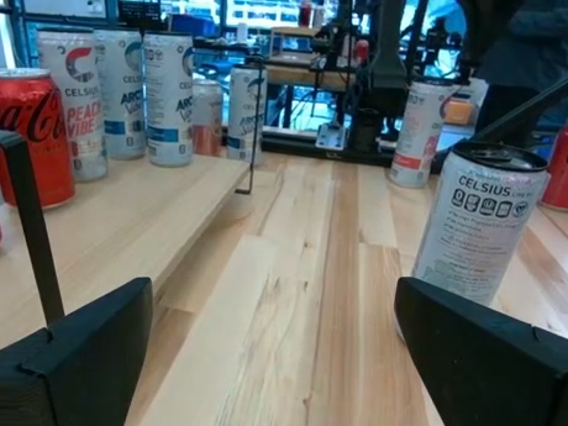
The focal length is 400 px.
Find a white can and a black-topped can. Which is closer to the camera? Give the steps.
White can: pixel (167, 45), depth ~ 42.7 cm
Black-topped can: pixel (494, 174), depth ~ 23.8 cm
Comparison: 23.8 < 42.7
Closer: black-topped can
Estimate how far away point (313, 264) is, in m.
0.414
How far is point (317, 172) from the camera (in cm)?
66.3
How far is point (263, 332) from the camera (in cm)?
32.2
